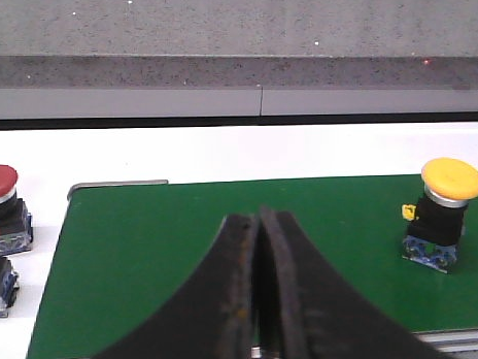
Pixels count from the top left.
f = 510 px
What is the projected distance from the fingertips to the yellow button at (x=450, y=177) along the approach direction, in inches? Approx. 8.1 inches.
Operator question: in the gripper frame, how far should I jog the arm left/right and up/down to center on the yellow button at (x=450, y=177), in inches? 5.2 inches to the right, then 2.9 inches down.
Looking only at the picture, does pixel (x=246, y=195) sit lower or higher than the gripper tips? Higher.
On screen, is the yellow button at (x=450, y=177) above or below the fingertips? Above.
